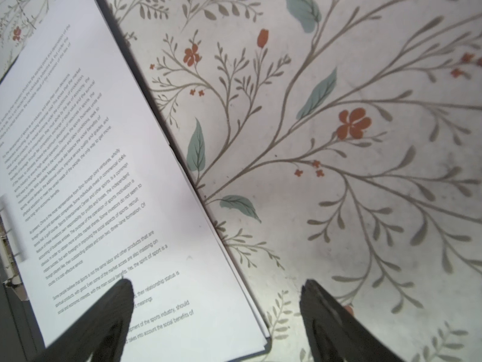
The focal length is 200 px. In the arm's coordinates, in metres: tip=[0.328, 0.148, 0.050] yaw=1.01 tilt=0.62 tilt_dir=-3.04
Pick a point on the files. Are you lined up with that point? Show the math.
Files: pixel (87, 188)
Where the gripper would land if lowered straight down: (238, 264)
Offset right in the picture ≈ -0.128 m
Offset up in the picture ≈ 0.044 m
Picture right, in the arm's axes = (cos(yaw), sin(yaw)) = (cos(1.01), sin(1.01)) = (0.532, 0.847)
Picture up, in the arm's axes = (-sin(yaw), cos(yaw)) = (-0.847, 0.532)
Move = offset right * picture right + offset up * picture up = -0.128 * (0.532, 0.847) + 0.044 * (-0.847, 0.532) = (-0.105, -0.085) m
Target = tip + move = (0.328, 0.148) + (-0.105, -0.085) = (0.223, 0.063) m
Distance to move = sqrt((-0.105)^2 + (-0.085)^2) = 0.135 m
Lined up (within 0.02 m)? 0.135 >= 0.02, so no
